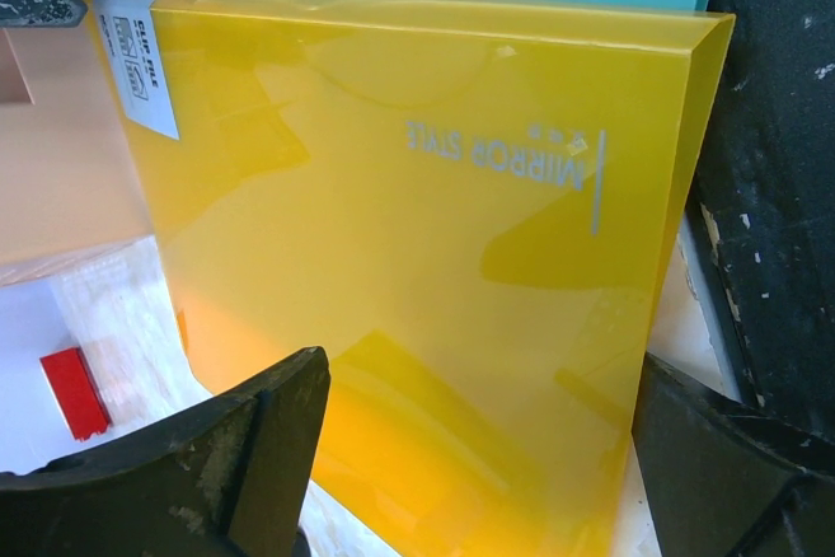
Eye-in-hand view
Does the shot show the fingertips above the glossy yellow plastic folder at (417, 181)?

No.

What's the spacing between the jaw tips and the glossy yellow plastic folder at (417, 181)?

About 52 millimeters.

